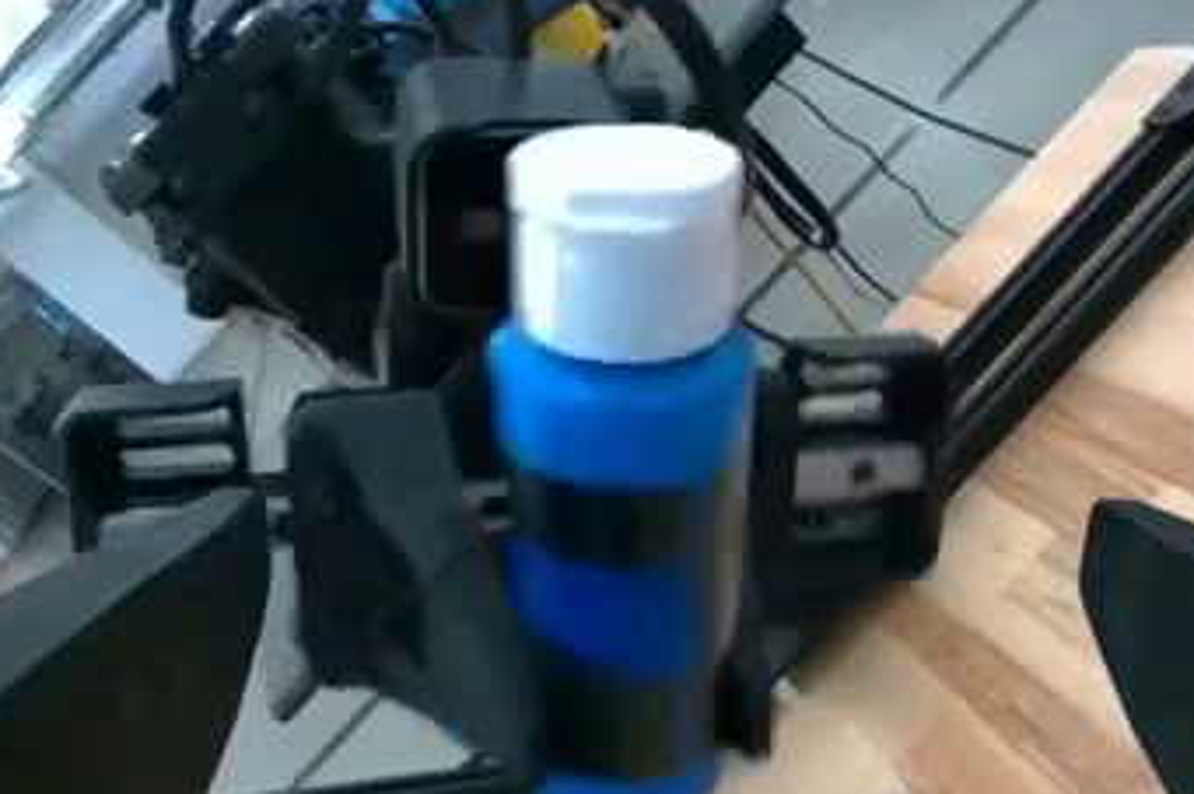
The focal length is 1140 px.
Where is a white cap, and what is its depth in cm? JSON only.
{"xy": [625, 190], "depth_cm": 12.1}
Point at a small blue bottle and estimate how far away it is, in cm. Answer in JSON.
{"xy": [625, 348], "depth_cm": 12.8}
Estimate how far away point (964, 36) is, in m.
3.149
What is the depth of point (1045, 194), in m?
0.726
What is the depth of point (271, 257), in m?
0.281
